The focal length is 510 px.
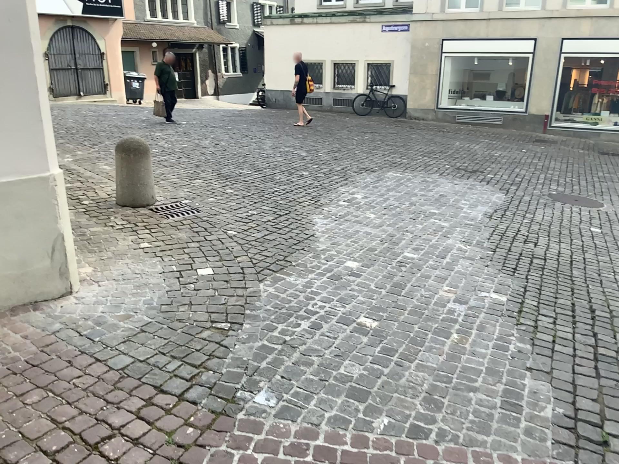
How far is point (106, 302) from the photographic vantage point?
3141 mm

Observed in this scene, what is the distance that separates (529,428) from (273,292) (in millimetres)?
1749

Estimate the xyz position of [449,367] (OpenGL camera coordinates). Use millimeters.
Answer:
(770, -716, -2715)

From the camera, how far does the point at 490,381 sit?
2.60 m

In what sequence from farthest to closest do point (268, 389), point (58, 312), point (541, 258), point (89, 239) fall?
point (541, 258), point (89, 239), point (58, 312), point (268, 389)

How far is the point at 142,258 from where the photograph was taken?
3.88 meters

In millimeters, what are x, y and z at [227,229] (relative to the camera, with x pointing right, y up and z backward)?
(-705, 24, -4688)

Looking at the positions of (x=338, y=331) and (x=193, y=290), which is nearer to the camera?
(x=338, y=331)

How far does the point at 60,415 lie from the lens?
6.95 feet

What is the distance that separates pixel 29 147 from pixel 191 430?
5.94ft

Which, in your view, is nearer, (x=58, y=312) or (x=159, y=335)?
(x=159, y=335)

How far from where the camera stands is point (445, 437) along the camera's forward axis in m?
2.15

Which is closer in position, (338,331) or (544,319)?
(338,331)

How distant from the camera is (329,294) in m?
3.48

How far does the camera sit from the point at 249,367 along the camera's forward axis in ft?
8.43

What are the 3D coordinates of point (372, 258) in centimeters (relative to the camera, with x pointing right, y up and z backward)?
(56, -22, -425)

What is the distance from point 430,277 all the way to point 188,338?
2.01 meters

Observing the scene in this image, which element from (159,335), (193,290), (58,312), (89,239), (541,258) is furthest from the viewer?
(541,258)

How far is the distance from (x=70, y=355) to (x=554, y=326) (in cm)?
288

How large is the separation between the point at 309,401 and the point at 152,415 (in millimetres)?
685

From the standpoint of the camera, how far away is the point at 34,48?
8.99ft

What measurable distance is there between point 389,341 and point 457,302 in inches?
34.2

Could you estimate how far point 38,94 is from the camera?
2.79 meters
